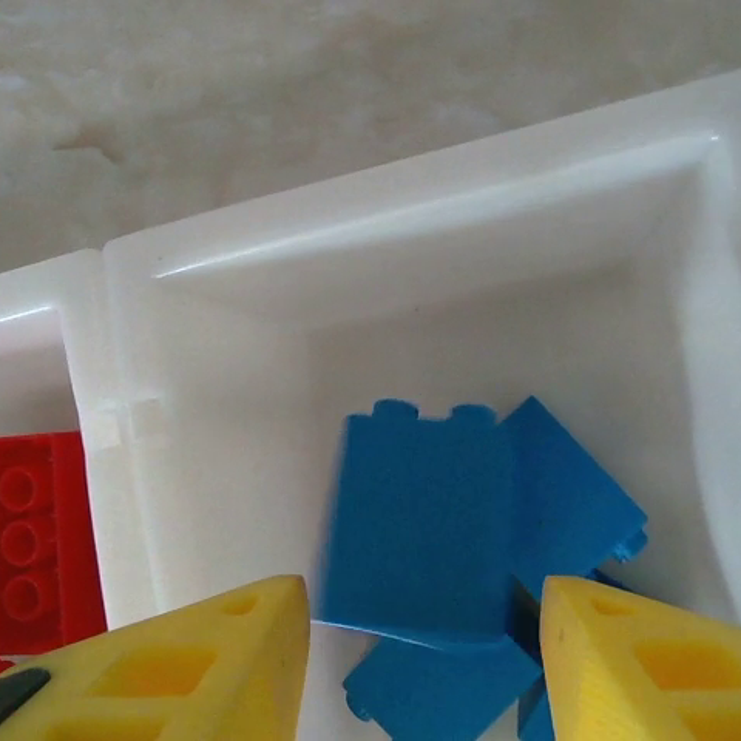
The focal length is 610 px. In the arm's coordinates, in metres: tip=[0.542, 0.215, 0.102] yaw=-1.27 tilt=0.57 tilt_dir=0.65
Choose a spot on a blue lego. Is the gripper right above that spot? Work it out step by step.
Blue lego: pixel (416, 567)
Going straight down, the gripper lands at: (463, 553)
Error right in the image ≈ -0.010 m
Error up in the image ≈ -0.002 m
Image right, in the arm's axes = (cos(yaw), sin(yaw)) = (cos(-1.27), sin(-1.27)) = (0.296, -0.955)
Image up, in the arm's axes = (-sin(yaw), cos(yaw)) = (0.955, 0.296)
Move = error right · image right + error up · image up = -0.010 · (0.296, -0.955) + (-0.002) · (0.955, 0.296) = (-0.005, 0.009) m
Target = tip + move = (0.542, 0.215) + (-0.005, 0.009) = (0.537, 0.224) m
Distance to move = √((-0.005)² + 0.009²) = 0.010 m
Lined up (within 0.02 m)? 0.010 < 0.02, so yes
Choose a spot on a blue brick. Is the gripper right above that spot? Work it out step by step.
Blue brick: pixel (423, 693)
Going straight down, the gripper lands at: (463, 553)
Error right in the image ≈ -0.012 m
Error up in the image ≈ -0.036 m
Image right, in the arm's axes = (cos(yaw), sin(yaw)) = (cos(-1.27), sin(-1.27)) = (0.296, -0.955)
Image up, in the arm's axes = (-sin(yaw), cos(yaw)) = (0.955, 0.296)
Move = error right · image right + error up · image up = -0.012 · (0.296, -0.955) + (-0.036) · (0.955, 0.296) = (-0.038, 0.001) m
Target = tip + move = (0.542, 0.215) + (-0.038, 0.001) = (0.504, 0.216) m
Distance to move = √((-0.038)² + 0.001²) = 0.038 m
Lined up (within 0.02 m)? 0.038 ≥ 0.02, so no
